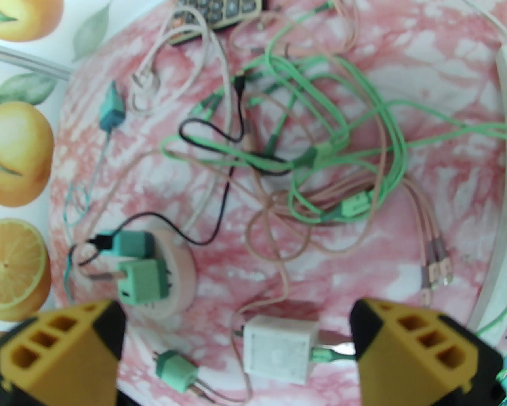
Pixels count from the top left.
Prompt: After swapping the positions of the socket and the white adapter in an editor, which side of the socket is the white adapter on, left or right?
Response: left

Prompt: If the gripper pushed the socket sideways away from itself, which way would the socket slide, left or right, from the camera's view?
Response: left

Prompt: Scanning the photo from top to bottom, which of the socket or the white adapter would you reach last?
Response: the white adapter

